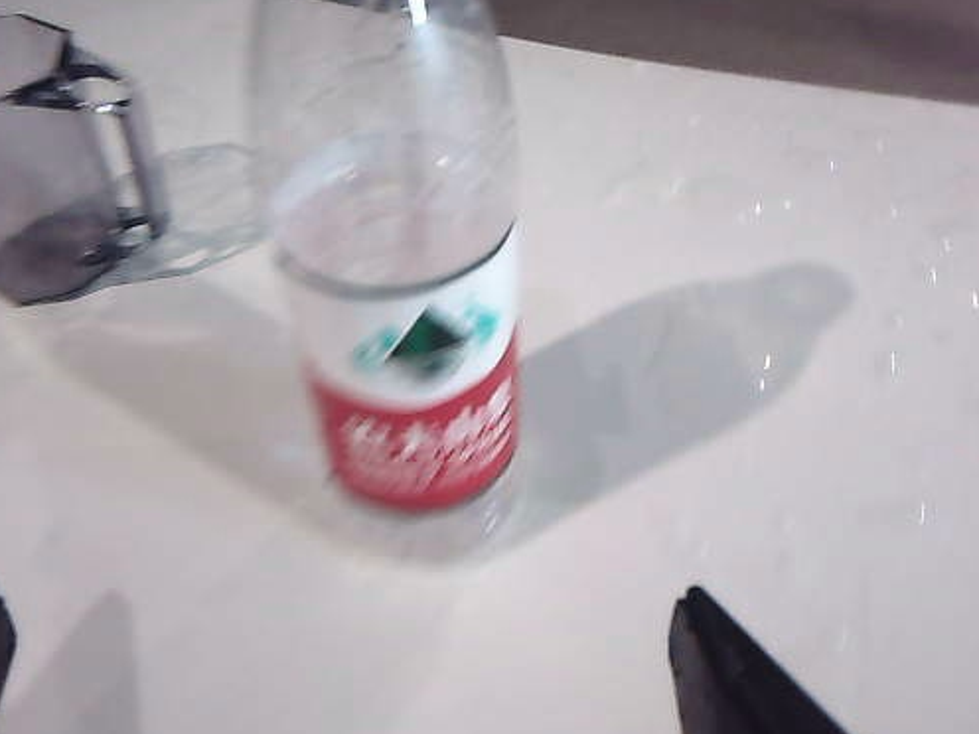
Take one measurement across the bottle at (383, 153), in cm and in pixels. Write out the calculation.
Real size ≈ 6.0 cm
Opposite edges: (256, 156), (513, 151)
Size in the image = √((513 − 256)² + (156 − 151)²) = 257 px
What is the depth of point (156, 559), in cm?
30.2
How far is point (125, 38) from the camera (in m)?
0.577
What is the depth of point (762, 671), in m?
0.090
